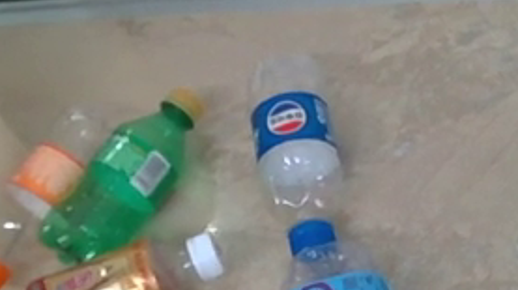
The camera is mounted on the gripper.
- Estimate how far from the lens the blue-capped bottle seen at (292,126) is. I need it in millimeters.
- ~495 millimeters
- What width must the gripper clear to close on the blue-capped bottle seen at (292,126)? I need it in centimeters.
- ~5.2 centimeters
